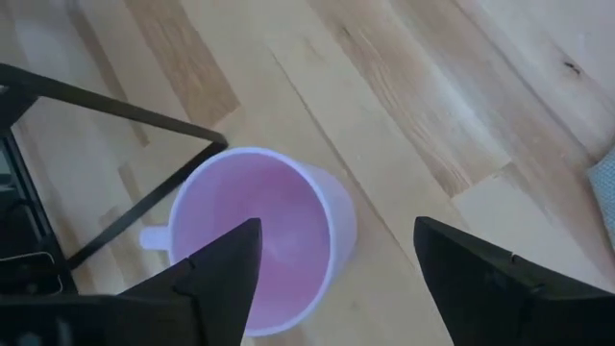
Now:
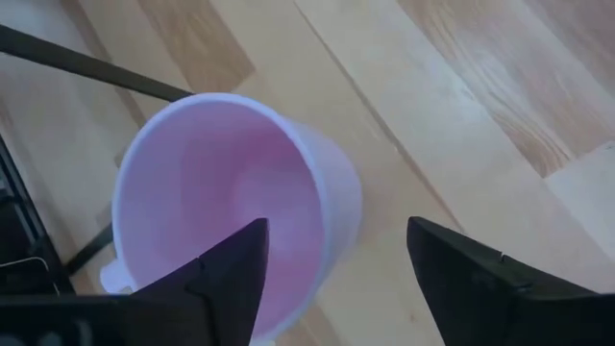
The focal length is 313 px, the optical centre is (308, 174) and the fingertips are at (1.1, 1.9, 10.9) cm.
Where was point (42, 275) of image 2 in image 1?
[48, 268]
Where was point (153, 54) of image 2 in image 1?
[158, 87]
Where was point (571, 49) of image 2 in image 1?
[467, 102]
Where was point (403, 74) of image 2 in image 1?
[352, 114]
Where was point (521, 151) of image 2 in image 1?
[434, 177]
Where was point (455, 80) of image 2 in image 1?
[389, 121]
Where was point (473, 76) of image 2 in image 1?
[402, 118]
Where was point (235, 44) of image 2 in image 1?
[225, 84]
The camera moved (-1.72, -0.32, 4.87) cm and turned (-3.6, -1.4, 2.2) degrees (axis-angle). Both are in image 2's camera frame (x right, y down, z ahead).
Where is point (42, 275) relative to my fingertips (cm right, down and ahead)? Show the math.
Match in image 1: (48, 268)
Lens distortion: small
Corrected for the turn = (48, 268) rotated by (3.6, 1.4, -2.2) degrees = (68, 255)
Shift in x = 68 - 42 = 26 px
Pixels from centre = 68 - 308 = -240 px
Depth = (focal length * move right - pixels from centre * move ahead) / shift = (313 * (-1.72) - (-240) * 4.87) / 26 = (-538.36 - (-1168.8)) / 26 = 630.44 / 26 = 24.2 cm
Right of the camera ≈ -20.8 cm
Down from the camera ≈ 8.0 cm
From the fingertips = (right, down, depth) - fingertips = (-20.8, 8.0, 24.2) - (1.1, 1.9, 10.9) = (-21.9, 6.1, 13.3) cm
Would the fingertips close on that exact spot? no
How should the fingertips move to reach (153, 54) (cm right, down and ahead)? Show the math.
Match in image 1: (158, 87)
Lens distortion: small
Corrected for the turn = (158, 87) rotated by (3.6, 1.4, -2.2) degrees = (161, 72)
Shift in y = 72 - 54 = 18 px
Pixels from centre = 72 - 174 = -102 px
Depth = (focal length * move down - pixels from centre * move ahead) / shift = (313 * (-0.32) - (-102) * 4.87) / 18 = (-100.16 - (-496.74)) / 18 = 396.58 / 18 = 22.0 cm
Right of the camera ≈ -11.0 cm
Down from the camera ≈ -8.6 cm
From the fingertips = (right, down, depth) - fingertips = (-11.0, -8.6, 22.0) - (1.1, 1.9, 10.9) = (-12.1, -10.5, 11.1) cm
Would the fingertips close on that exact spot? no
